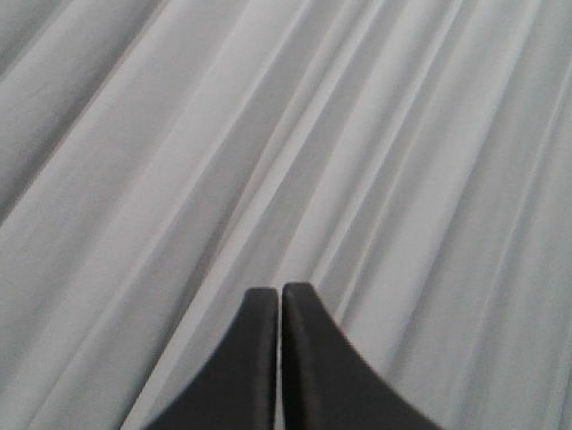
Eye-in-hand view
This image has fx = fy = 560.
Determine whether point (388,138) is located at a distance greater than 370 mm from the camera.
Options: Yes | No
Yes
Determine whether point (146,221) is located at a distance greater than 500 mm from the camera.
Options: No | Yes
Yes
Determine whether point (109,344) is located at a distance greater than 600 mm from the camera.
Options: No | Yes
Yes
Determine whether point (342,341) is located at a distance greater than 200 mm from the camera.
Options: Yes | No
No
Determine whether point (447,233) is located at a distance greater than 2100 mm from the camera.
Options: Yes | No
No
Determine whether point (388,228) is located at a distance greater than 1100 mm from the camera.
Options: Yes | No
No
